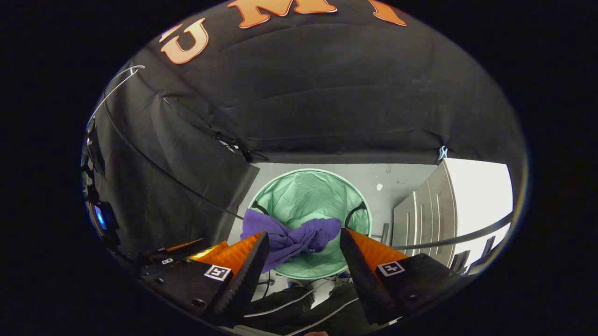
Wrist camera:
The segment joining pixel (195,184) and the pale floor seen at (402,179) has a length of 1356 mm.
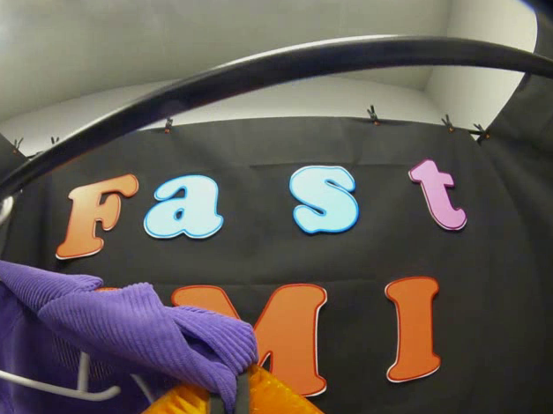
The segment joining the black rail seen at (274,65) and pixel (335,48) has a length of 31 mm.
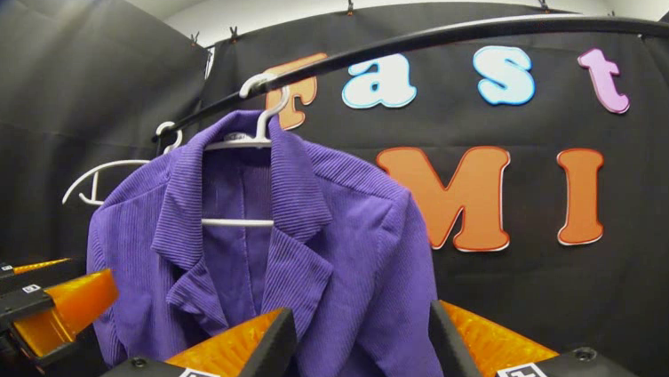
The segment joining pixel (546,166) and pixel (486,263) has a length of 375 mm.
